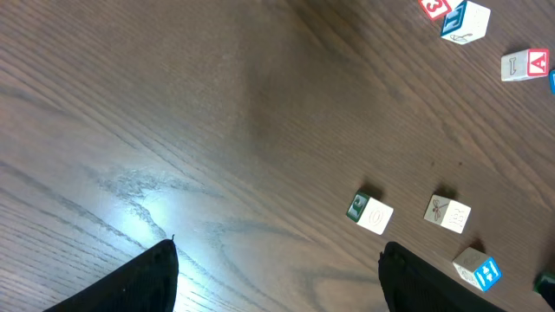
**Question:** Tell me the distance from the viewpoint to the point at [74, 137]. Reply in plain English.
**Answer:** 24.5 centimetres or so.

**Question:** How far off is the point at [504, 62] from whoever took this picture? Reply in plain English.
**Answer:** Somewhere near 33.1 centimetres.

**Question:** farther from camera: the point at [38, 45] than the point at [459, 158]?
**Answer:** No

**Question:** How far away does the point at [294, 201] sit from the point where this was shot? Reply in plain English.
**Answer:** The depth is 29.3 centimetres.

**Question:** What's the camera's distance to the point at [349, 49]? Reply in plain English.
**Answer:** Close to 29.3 centimetres.

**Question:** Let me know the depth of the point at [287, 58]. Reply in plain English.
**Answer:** Around 28.0 centimetres.

